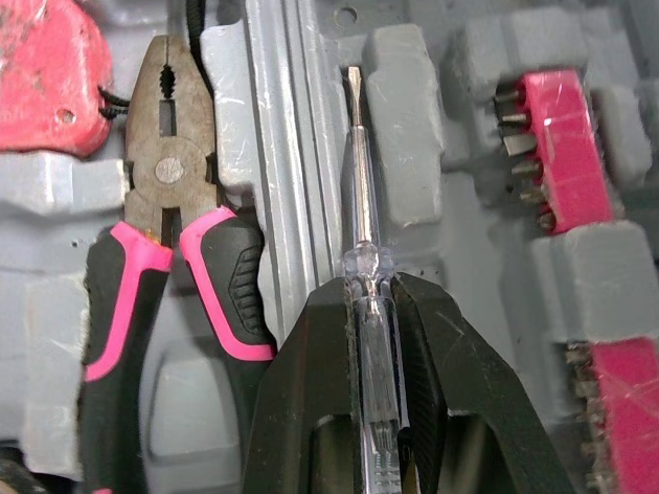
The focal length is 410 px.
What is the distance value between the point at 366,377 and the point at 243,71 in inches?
3.62

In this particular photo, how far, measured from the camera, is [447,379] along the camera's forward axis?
6.3cm

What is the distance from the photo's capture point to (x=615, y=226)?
105mm

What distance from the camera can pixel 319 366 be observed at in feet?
0.219

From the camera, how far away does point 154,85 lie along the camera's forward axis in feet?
0.393

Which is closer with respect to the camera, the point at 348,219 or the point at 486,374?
the point at 486,374

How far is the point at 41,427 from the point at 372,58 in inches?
5.33

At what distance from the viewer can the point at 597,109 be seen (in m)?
0.116

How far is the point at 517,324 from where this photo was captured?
4.55 inches

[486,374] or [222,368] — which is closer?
[486,374]

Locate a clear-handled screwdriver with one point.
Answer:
(357, 184)

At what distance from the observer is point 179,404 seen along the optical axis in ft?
0.380

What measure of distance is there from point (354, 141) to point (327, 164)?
10mm

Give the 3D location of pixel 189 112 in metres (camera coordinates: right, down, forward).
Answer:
(-0.040, -0.038, 0.119)

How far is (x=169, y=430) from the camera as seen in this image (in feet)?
0.379

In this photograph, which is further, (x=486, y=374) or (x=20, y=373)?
(x=20, y=373)

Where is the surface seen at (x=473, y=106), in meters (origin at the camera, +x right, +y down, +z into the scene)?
(0.043, -0.042, 0.122)
